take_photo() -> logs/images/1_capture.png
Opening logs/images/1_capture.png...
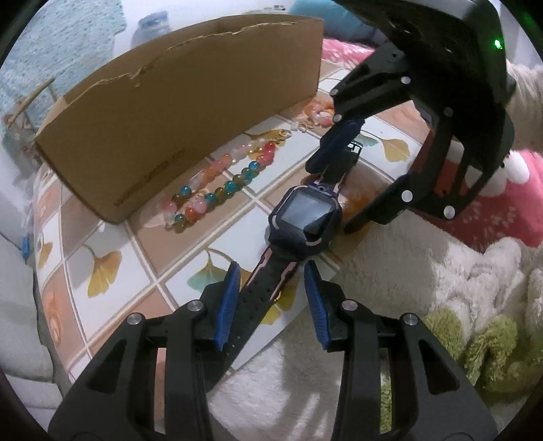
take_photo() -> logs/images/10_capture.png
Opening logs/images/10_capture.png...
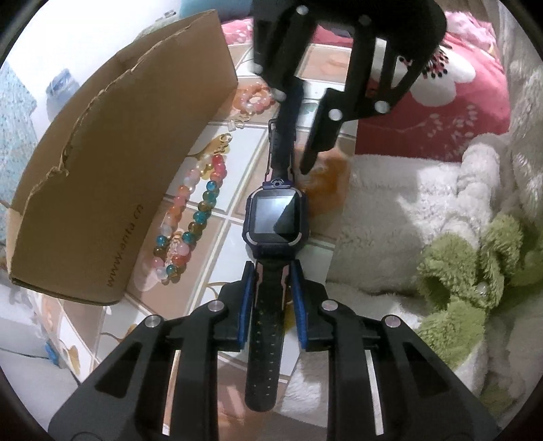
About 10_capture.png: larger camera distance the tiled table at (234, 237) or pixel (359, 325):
The tiled table at (234, 237)
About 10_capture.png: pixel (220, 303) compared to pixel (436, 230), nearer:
Pixel (220, 303)
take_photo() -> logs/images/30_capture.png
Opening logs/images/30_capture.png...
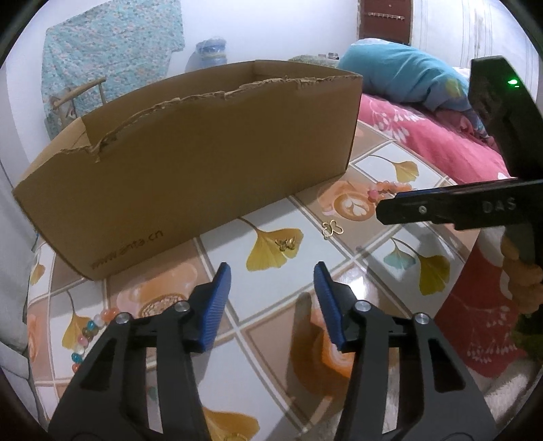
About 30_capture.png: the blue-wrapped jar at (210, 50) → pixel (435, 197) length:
1821 millimetres
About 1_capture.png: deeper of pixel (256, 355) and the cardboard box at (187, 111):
The cardboard box at (187, 111)
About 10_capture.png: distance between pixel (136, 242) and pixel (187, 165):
88 millimetres
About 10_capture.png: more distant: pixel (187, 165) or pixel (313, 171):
Pixel (187, 165)
